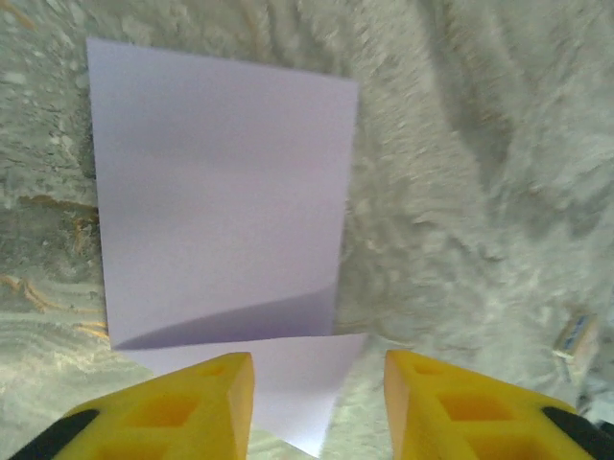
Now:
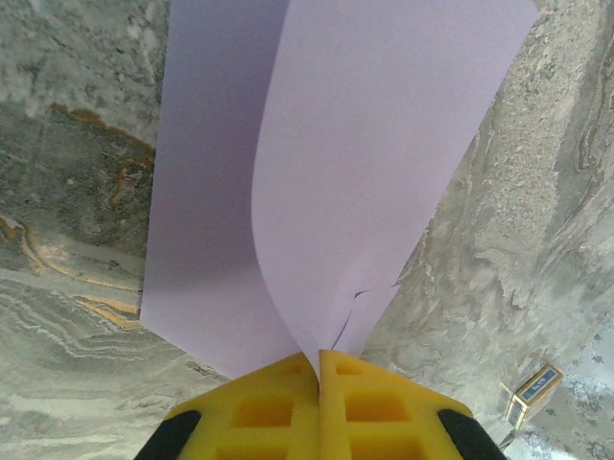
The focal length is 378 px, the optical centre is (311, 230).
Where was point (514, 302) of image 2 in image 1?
[487, 255]
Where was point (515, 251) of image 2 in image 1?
[456, 208]
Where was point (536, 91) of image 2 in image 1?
[390, 78]
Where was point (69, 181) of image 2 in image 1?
[44, 243]
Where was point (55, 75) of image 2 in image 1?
[15, 180]
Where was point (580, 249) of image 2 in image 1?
[534, 190]
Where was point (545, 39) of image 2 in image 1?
[374, 41]
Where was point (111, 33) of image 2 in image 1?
[42, 145]
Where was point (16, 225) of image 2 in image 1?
[19, 280]
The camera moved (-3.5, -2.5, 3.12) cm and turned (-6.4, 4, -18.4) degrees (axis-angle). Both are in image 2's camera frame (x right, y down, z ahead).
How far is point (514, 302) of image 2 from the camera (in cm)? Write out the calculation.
Same point in image 1: (487, 255)
Lens distortion: small
With the camera's turn undone = (487, 255) rotated by (6.4, -4, 18.4) degrees = (445, 262)
Parallax in x = 445 - 514 = -69 px
Pixels from centre = 445 - 311 = 134 px
Depth = (focal length * move right - pixels from centre * move ahead) / parallax = (378 * (-3.5) - 134 * 3.12) / (-69) = (-1323 - 418.08) / (-69) = -1741.08 / (-69) = 25.2 cm
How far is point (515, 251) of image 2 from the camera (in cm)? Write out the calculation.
Same point in image 1: (456, 208)
Lens distortion: small
With the camera's turn undone = (456, 208) rotated by (6.4, -4, 18.4) degrees = (434, 209)
Parallax in x = 434 - 515 = -81 px
Pixels from centre = 434 - 311 = 123 px
Depth = (focal length * move right - pixels from centre * move ahead) / parallax = (378 * (-3.5) - 123 * 3.12) / (-81) = (-1323 - 383.76) / (-81) = -1706.76 / (-81) = 21.1 cm
